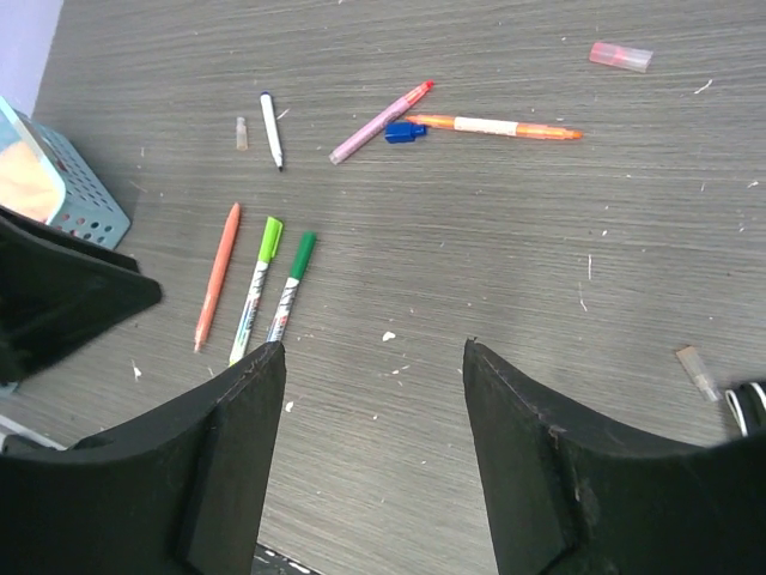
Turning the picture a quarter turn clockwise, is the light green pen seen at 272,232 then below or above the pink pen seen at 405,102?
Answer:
Above
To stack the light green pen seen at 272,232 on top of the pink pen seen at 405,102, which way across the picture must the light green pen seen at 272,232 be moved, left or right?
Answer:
Right
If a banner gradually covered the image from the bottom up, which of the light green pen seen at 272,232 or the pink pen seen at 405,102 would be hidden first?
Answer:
The light green pen
